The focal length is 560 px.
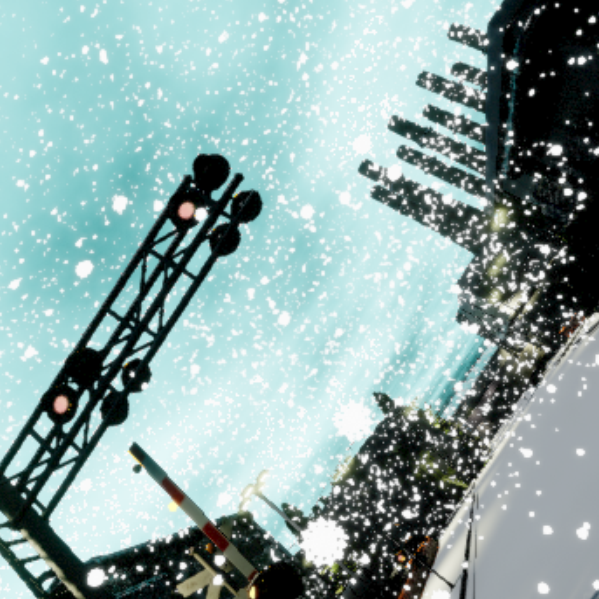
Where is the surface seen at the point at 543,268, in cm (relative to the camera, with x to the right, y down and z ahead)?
(3039, -378, 7287)

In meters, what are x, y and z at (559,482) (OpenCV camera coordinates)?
(7.11, 5.11, 15.86)

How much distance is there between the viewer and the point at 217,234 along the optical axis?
11.3 metres

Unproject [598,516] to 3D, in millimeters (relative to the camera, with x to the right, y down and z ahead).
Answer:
(5285, 3897, 10289)

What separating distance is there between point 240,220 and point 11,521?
7058mm

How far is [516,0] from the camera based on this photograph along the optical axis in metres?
24.2

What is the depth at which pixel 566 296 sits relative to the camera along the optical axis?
30039mm

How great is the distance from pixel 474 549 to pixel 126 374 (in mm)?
18751

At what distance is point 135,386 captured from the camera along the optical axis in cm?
1115

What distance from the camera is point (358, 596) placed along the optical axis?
3573 centimetres

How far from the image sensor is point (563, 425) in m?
23.3

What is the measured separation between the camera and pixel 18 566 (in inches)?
381

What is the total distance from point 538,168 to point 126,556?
33.4 m

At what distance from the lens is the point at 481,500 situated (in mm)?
38781

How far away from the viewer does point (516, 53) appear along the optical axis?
80.0 feet

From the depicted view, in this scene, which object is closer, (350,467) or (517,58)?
(517,58)

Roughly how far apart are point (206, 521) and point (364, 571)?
30793 millimetres

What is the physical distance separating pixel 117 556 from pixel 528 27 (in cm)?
3209

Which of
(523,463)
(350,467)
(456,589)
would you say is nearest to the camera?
(456,589)

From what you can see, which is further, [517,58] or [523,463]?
[523,463]

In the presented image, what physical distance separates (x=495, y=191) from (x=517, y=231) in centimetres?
3966

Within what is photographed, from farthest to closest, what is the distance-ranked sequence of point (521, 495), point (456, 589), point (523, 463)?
point (523, 463) → point (521, 495) → point (456, 589)

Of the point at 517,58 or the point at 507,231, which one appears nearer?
the point at 517,58
